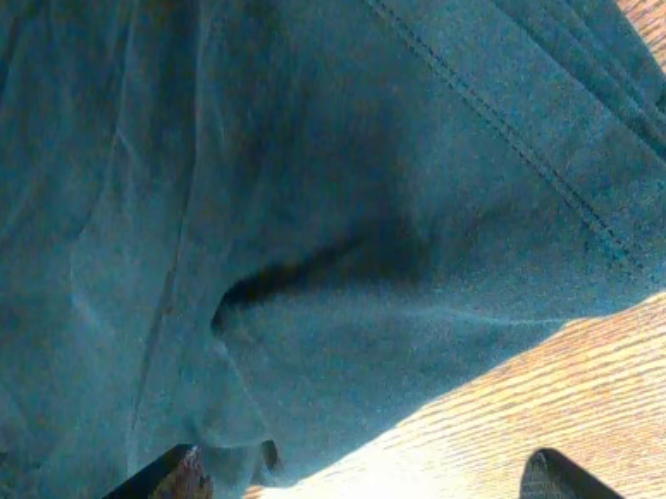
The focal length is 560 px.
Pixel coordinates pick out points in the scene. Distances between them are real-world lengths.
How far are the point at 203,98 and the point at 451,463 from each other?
0.522 ft

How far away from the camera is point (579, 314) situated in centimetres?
15.9

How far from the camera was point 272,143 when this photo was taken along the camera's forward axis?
0.20 m

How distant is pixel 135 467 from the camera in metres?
0.27

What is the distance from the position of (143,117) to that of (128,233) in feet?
0.16

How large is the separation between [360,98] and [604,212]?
0.266 feet

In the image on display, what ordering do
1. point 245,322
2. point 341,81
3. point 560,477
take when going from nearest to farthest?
point 560,477 < point 341,81 < point 245,322

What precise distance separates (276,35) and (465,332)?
0.377ft

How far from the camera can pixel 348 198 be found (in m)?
0.19

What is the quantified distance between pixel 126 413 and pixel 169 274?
8.0 cm

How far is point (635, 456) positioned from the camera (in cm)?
16.8

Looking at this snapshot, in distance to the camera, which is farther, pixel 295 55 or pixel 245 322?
pixel 245 322

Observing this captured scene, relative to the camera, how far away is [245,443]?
227 millimetres

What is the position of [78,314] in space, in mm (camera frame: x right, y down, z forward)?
(-120, 31, 269)

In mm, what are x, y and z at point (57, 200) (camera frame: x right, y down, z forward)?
(-121, -21, 254)

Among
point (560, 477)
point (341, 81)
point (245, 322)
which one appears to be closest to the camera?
point (560, 477)

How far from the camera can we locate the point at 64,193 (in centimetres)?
25.1

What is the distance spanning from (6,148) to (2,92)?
0.03m

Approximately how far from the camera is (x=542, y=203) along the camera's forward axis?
15.7cm

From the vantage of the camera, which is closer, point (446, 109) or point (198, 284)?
point (446, 109)

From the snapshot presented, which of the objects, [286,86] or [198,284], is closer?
[286,86]

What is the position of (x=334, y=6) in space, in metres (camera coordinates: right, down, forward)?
(0.001, -0.075, 0.175)

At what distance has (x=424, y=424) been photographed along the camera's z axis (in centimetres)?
20.1
